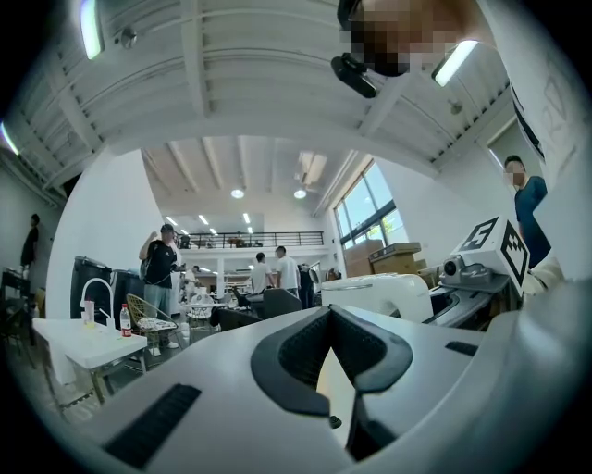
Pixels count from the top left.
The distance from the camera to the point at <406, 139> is 1.52 meters.
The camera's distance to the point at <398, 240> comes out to 3.32 meters.
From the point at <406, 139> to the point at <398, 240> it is 2.61 meters.
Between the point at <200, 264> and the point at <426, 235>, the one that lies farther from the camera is the point at <200, 264>.
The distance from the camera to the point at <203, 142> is 3.64 meters.
